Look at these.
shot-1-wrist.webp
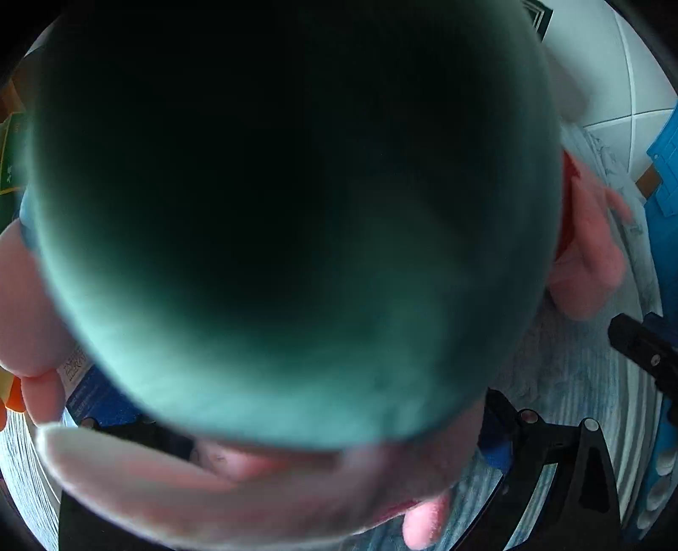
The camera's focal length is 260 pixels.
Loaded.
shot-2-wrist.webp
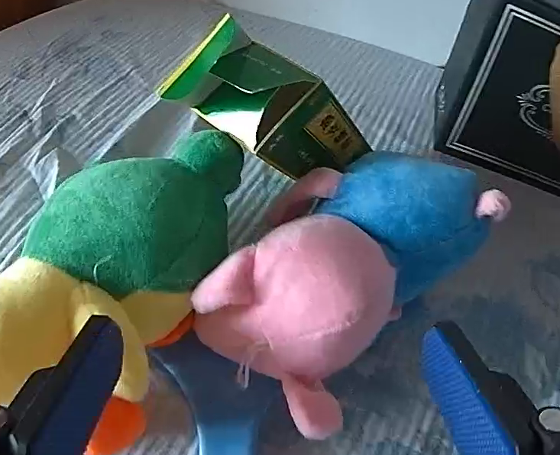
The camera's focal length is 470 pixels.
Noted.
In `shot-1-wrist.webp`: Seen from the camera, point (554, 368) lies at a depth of 123mm.
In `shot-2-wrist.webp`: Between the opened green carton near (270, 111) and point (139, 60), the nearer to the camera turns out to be the opened green carton near (270, 111).
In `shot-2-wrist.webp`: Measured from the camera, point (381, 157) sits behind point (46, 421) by 178mm.
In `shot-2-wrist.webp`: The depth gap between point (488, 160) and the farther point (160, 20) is 111mm.
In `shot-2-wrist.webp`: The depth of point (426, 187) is 227mm.
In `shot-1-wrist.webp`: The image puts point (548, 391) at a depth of 118mm.
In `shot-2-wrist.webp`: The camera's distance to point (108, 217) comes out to 187mm.
